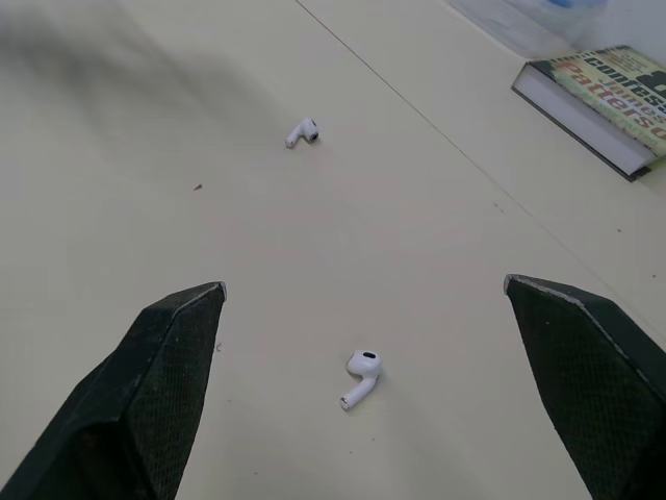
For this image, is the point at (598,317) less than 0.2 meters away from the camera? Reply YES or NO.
YES.
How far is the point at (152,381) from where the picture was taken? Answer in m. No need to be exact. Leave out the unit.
0.06
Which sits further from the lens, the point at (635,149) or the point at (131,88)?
point at (635,149)
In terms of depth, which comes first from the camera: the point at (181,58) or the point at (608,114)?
point at (181,58)
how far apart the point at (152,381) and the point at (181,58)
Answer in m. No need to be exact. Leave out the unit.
0.35
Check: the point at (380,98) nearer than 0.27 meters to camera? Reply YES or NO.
NO.
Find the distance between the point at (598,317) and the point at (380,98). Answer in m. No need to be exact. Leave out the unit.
0.34
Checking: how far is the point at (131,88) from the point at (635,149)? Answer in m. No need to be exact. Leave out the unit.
0.45
